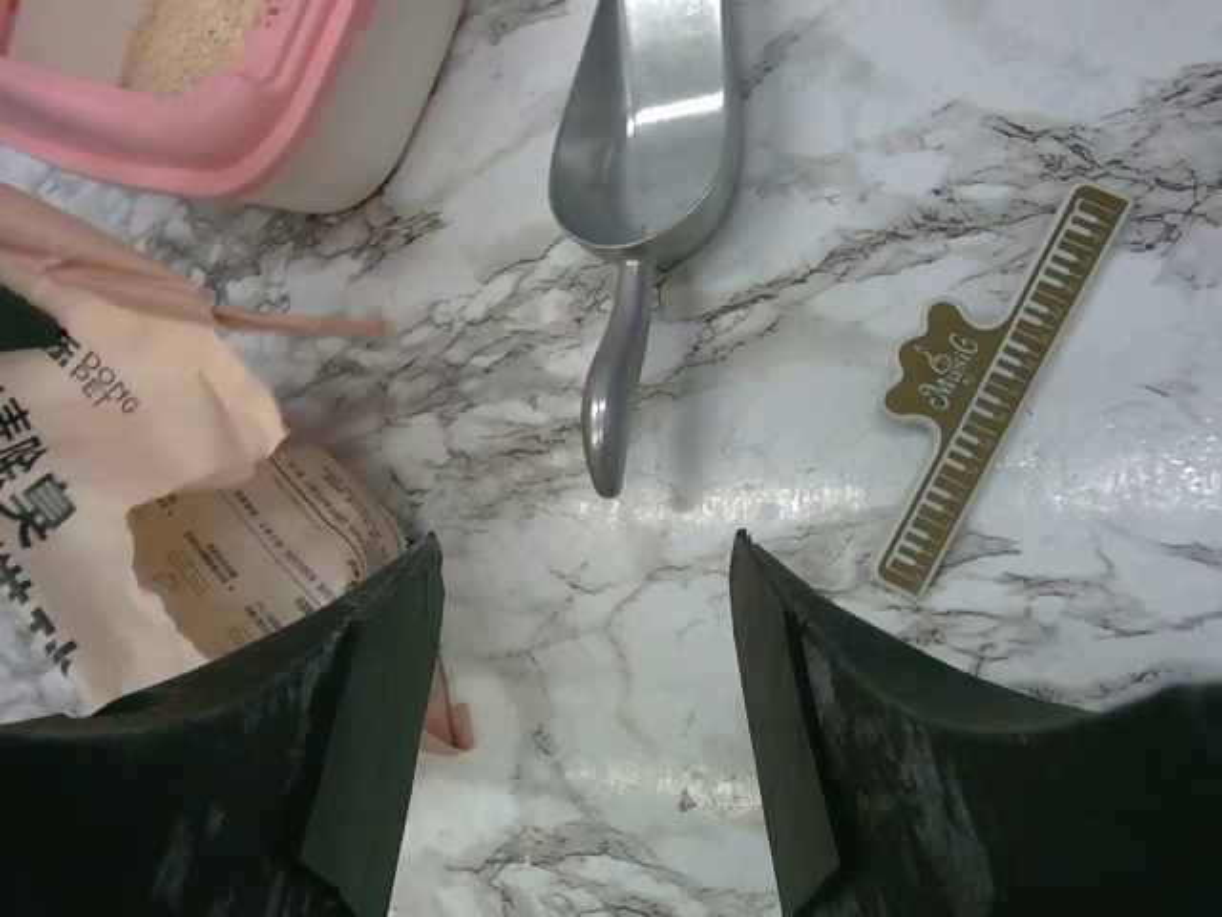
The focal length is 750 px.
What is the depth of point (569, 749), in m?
0.318
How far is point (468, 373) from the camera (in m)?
0.374
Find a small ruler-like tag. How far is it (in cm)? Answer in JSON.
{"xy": [965, 373], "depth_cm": 25.7}
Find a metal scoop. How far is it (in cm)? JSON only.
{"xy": [652, 125], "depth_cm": 33.3}
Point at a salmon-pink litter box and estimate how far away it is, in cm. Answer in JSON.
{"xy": [277, 104], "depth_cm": 33.5}
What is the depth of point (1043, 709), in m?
0.076
